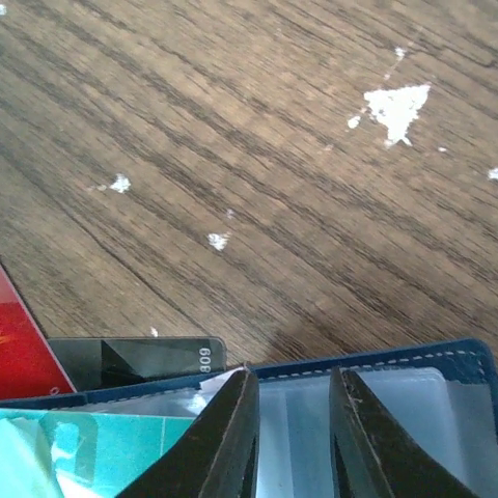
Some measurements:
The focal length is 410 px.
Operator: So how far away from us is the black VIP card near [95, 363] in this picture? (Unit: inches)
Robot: 4.3in.
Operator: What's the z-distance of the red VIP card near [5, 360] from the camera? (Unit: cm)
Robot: 11.3cm.
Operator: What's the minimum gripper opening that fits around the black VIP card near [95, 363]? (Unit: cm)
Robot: 1.2cm.
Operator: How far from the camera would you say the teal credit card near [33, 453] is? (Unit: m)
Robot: 0.090m.
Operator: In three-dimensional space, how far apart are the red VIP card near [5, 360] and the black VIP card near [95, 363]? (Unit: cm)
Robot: 2.7cm.
